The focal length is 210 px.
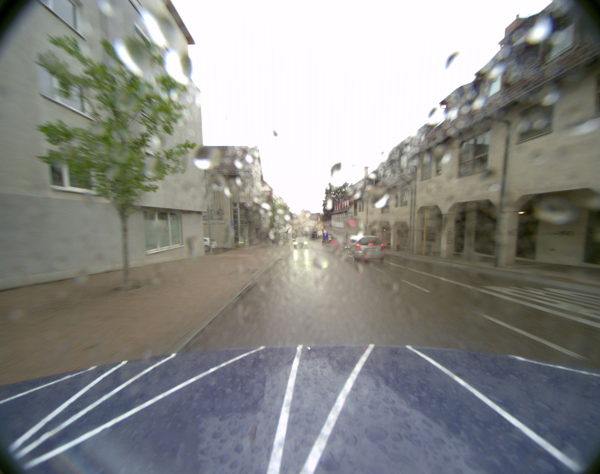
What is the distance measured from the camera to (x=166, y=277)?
821cm

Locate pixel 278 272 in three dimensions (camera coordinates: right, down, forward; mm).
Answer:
(-1086, 1568, 10115)

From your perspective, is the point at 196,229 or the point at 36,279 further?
the point at 196,229

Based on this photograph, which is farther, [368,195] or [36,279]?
[368,195]

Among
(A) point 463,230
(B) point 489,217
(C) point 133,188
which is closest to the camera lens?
(C) point 133,188

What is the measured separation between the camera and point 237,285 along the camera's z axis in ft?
23.5

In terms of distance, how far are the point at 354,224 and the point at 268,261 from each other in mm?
22308

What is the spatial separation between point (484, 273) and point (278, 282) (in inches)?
360

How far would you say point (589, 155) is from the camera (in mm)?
6542

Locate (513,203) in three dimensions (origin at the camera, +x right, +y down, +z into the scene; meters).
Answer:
(8.95, -1.52, 8.89)

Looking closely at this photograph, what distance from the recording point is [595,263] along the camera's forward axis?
858 cm

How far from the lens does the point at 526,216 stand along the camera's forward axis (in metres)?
11.1

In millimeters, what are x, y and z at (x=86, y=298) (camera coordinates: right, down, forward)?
(-5457, 1502, 5364)

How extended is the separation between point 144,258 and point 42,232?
4224 millimetres

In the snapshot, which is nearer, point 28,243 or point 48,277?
point 28,243

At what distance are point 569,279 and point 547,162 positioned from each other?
4.26 m

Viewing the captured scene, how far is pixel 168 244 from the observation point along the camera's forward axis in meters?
12.3

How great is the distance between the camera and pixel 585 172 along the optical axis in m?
6.65

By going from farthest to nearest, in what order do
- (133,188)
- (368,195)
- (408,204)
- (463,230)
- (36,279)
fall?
(368,195) → (408,204) → (463,230) → (36,279) → (133,188)

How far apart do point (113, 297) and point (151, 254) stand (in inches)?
235

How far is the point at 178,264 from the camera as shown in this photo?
39.0 feet

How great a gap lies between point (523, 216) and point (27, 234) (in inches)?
799

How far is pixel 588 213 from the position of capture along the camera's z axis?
8.75 m
